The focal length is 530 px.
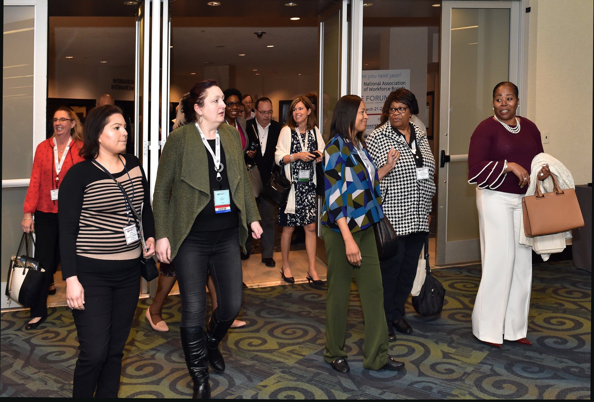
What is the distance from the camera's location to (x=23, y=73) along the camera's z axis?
437 centimetres

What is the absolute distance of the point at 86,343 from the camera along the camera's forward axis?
2215mm

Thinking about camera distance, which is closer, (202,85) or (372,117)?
(202,85)

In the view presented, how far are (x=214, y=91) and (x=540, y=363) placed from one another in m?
2.51

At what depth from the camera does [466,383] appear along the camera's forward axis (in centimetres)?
294

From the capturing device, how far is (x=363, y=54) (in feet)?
38.3

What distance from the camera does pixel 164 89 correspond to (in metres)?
4.64

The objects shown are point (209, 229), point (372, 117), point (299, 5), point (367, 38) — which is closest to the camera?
point (209, 229)

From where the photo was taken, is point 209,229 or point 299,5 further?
point 299,5

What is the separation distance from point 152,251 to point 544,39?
5236 mm

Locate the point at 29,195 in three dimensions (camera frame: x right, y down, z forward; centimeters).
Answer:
(-198, -4, 392)

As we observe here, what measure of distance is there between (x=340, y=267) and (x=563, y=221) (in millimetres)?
1460

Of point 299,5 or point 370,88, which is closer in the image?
point 299,5

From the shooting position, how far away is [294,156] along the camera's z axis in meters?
4.84

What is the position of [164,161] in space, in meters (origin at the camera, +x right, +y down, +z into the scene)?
(-0.68, -0.20, 2.70)

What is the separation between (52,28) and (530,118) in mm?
8259

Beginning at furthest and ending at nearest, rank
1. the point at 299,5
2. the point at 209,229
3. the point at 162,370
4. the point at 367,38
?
the point at 367,38, the point at 299,5, the point at 162,370, the point at 209,229

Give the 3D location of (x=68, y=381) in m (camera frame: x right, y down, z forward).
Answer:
(-1.30, 1.03, 3.02)

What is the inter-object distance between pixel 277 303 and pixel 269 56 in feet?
31.2

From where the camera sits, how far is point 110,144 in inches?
91.4

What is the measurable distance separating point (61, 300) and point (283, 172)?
2.28 meters

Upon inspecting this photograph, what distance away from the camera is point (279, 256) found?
6246 mm

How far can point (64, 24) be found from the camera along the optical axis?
361 inches
